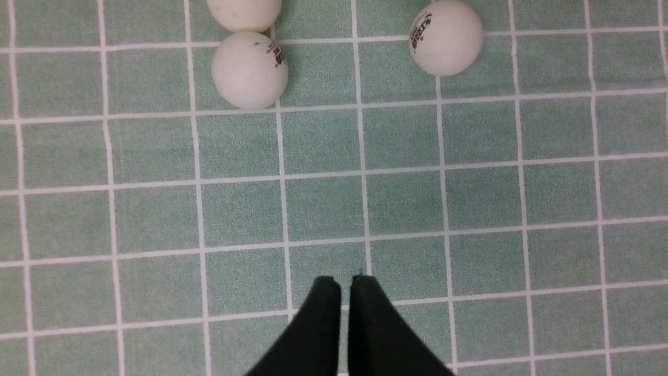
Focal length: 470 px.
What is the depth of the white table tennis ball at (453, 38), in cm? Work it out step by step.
Real size ~ 3.9 cm
Edge pixels: (409, 38), (483, 38)
Size in pixels = 483 - 409 = 74 px
Distance = focal length * real size / size in pixels = 470 * 3.9 / 74 = 24.8 cm
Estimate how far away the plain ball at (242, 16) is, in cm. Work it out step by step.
Real size ~ 3.4 cm
Edge pixels: (213, 16), (277, 16)
Size in pixels = 277 - 213 = 64 px
Distance = focal length * real size / size in pixels = 470 * 3.4 / 64 = 25.0 cm
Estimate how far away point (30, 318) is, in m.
0.260
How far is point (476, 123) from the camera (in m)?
0.282
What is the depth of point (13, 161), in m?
0.261
